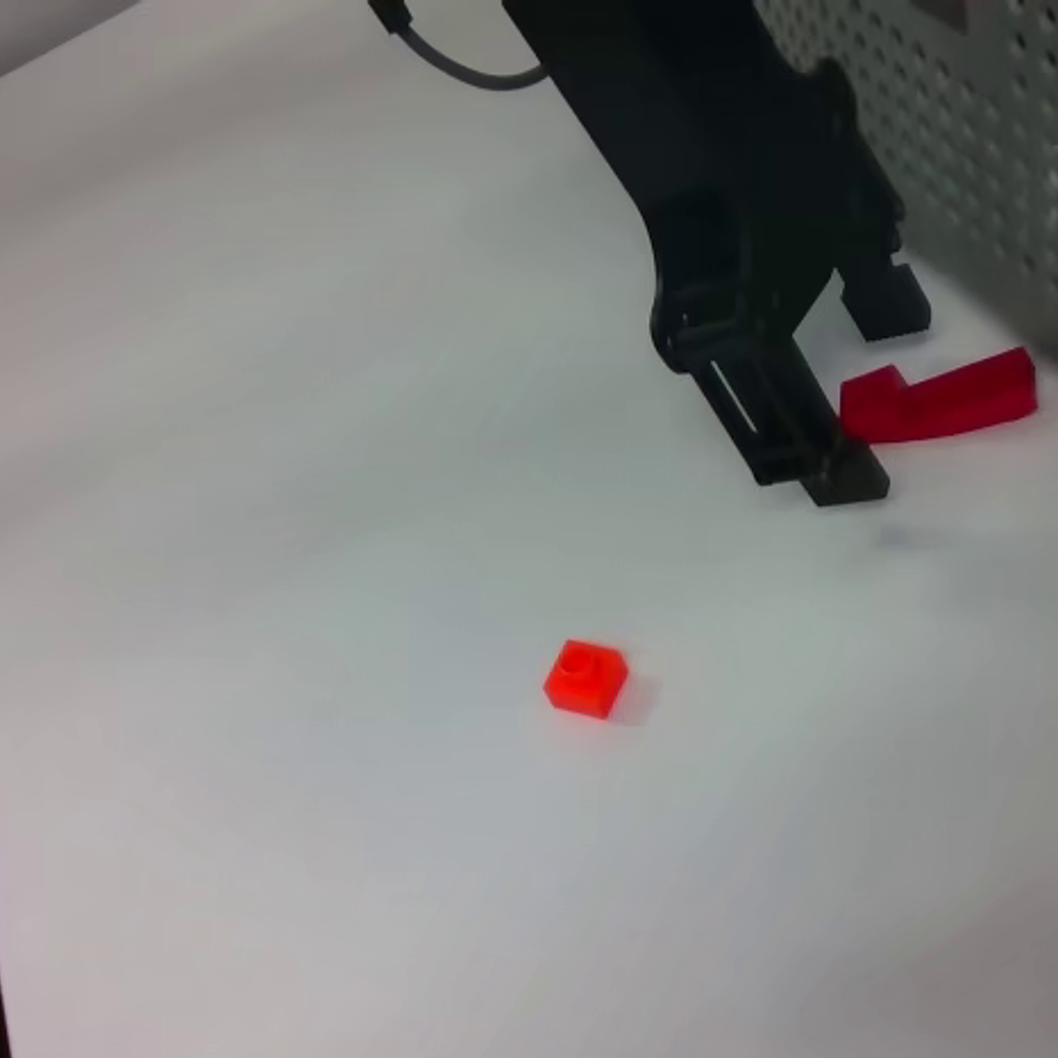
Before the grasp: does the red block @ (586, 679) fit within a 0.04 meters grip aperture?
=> Yes.
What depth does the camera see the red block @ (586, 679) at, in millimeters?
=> 344 millimeters.
